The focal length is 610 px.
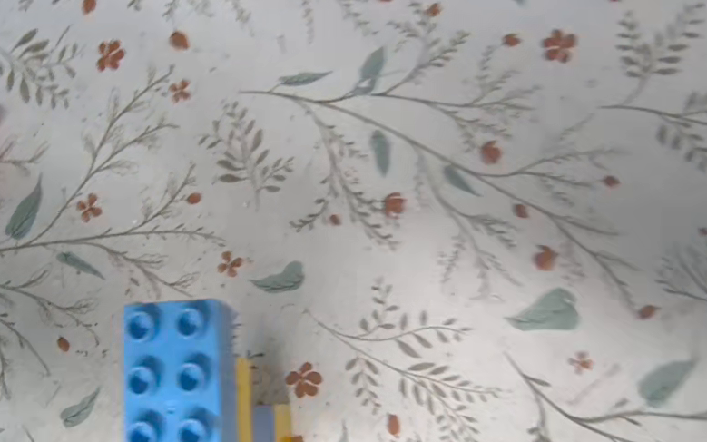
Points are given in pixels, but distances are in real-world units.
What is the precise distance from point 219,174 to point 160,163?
0.109 feet

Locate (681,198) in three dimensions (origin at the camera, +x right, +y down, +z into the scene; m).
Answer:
(0.158, -0.008, 0.304)

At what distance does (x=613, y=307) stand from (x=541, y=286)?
35mm

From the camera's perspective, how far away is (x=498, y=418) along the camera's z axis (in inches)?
11.14

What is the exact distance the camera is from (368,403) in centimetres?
29.1

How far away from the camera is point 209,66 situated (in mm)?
347

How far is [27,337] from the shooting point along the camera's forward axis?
316 mm

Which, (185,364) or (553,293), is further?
(553,293)

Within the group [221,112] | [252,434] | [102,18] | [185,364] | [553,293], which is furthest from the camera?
[102,18]

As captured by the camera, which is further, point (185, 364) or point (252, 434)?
point (252, 434)

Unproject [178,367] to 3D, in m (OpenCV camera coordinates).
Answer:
(-0.056, 0.044, 0.188)

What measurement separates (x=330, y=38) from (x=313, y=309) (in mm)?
135

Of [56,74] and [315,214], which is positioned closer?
[315,214]

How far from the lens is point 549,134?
31.9cm

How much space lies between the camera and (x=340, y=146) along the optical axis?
328 millimetres

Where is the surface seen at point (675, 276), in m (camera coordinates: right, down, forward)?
(0.153, 0.026, 0.294)

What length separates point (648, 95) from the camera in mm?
319

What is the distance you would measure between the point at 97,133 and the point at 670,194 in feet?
0.972

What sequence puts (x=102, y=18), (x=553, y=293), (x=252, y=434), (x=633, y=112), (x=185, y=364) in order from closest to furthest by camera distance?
(x=185, y=364), (x=252, y=434), (x=553, y=293), (x=633, y=112), (x=102, y=18)

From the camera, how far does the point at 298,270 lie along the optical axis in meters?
0.312

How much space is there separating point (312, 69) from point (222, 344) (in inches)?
7.21

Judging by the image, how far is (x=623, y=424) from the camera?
10.91 inches

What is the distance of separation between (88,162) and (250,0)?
120mm
